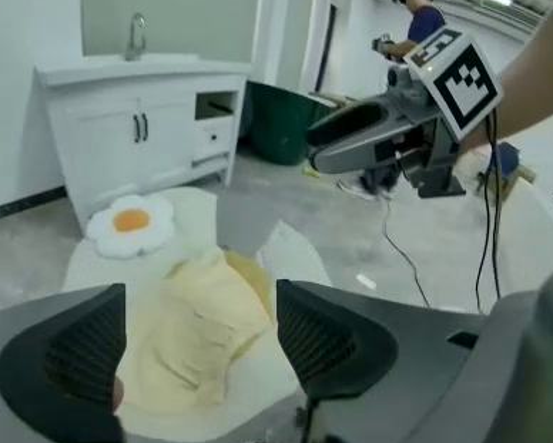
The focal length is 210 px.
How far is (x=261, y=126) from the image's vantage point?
1571mm

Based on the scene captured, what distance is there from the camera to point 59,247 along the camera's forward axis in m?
0.69

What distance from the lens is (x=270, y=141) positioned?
1.66 m

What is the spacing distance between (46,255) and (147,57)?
47.31 inches

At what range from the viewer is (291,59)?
2163 mm

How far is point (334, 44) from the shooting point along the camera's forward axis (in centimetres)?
272.8

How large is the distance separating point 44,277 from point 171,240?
62.3 centimetres

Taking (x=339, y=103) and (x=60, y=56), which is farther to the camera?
(x=339, y=103)

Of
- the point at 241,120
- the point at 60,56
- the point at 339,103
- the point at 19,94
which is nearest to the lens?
the point at 19,94

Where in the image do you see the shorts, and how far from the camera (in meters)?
(194, 328), 0.496 meters

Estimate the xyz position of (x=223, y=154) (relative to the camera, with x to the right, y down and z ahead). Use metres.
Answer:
(-0.317, -0.412, 1.257)

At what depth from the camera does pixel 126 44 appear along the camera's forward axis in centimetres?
76.8

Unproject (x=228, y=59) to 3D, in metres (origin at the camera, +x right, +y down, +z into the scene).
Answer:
(-0.324, -1.379, 1.490)

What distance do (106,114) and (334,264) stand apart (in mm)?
1271

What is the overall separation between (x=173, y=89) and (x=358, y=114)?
0.80 metres

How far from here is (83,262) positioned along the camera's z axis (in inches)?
20.14

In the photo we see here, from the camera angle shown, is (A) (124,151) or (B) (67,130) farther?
(A) (124,151)

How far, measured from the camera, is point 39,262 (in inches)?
23.42
